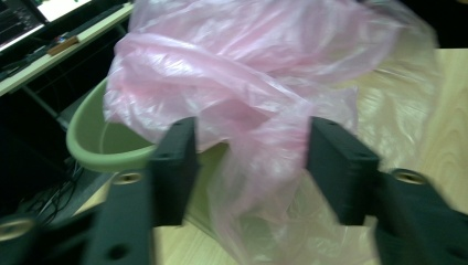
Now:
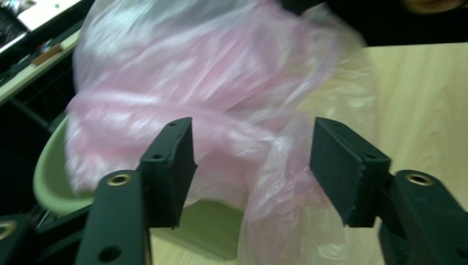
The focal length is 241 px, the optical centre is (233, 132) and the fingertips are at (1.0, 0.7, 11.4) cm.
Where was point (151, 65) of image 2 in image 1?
[195, 18]
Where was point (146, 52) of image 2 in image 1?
[193, 4]
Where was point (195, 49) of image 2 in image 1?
[238, 10]
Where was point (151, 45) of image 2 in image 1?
[198, 1]
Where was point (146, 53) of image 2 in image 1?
[193, 5]
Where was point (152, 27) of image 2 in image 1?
out of view
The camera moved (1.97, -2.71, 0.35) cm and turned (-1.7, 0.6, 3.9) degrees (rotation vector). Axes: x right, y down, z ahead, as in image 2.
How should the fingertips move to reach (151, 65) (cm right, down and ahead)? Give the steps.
Same point in image 1: (195, 18)
Lens distortion: small
With the camera's turn undone = (195, 18) rotated by (1.7, -0.6, -3.9) degrees = (184, 12)
Disparity in y = 12 - 65 = -53 px
Pixels from centre = 12 - 132 = -120 px
Depth = (focal length · move down - pixels from centre · move ahead) / disparity = (241 · (-2.71) - (-120) · 0.35) / (-53) = (-653.11 - (-42)) / (-53) = -611.11 / (-53) = 11.5 cm
Right of the camera = (x - centre x) · depth / focal length = (151 - 233) · 11.5 / 241 = -3.9 cm
Down from the camera = (y - centre y) · depth / focal length = (65 - 132) · 11.5 / 241 = -3.2 cm
From the fingertips = (right, down, depth) - fingertips = (-3.9, -3.2, 11.5) - (1.0, 0.7, 11.4) = (-4.9, -3.9, 0.1) cm
Between the fingers? no
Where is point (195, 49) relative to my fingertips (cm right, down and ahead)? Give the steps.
Same point in image 1: (238, 10)
Lens distortion: small
With the camera's turn undone = (238, 10) rotated by (1.7, -0.6, -3.9) degrees = (227, 1)
Disparity in y = 1 - 49 = -48 px
Pixels from centre = 1 - 132 = -131 px
Depth = (focal length · move down - pixels from centre · move ahead) / disparity = (241 · (-2.71) - (-131) · 0.35) / (-48) = (-653.11 - (-45.85)) / (-48) = -607.26 / (-48) = 12.7 cm
Right of the camera = (x - centre x) · depth / focal length = (195 - 233) · 12.7 / 241 = -2.0 cm
Down from the camera = (y - centre y) · depth / focal length = (49 - 132) · 12.7 / 241 = -4.4 cm
From the fingertips = (right, down, depth) - fingertips = (-2.0, -4.4, 12.7) - (1.0, 0.7, 11.4) = (-3.0, -5.1, 1.3) cm
Between the fingers? no
